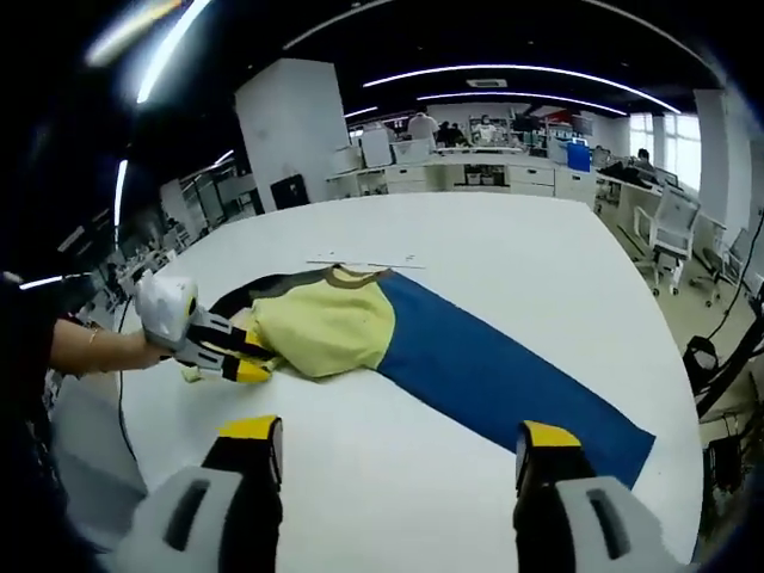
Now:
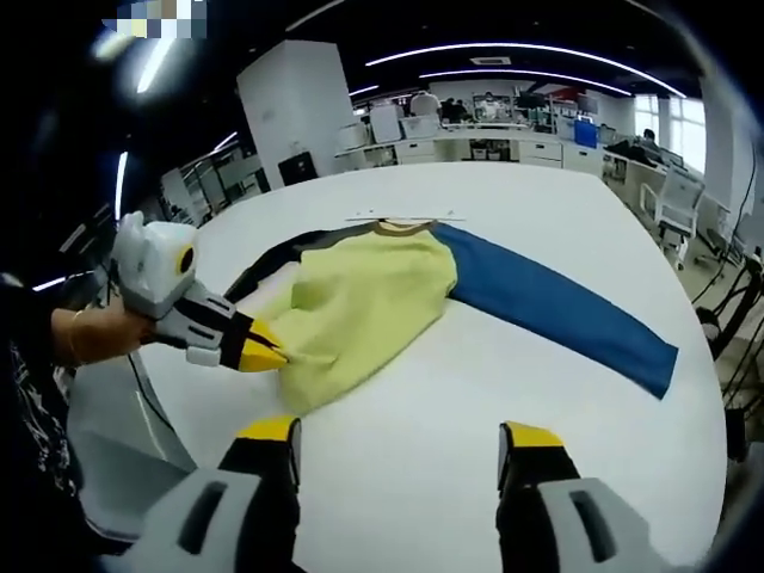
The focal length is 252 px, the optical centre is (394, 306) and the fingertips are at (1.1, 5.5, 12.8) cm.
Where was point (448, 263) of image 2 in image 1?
[387, 325]
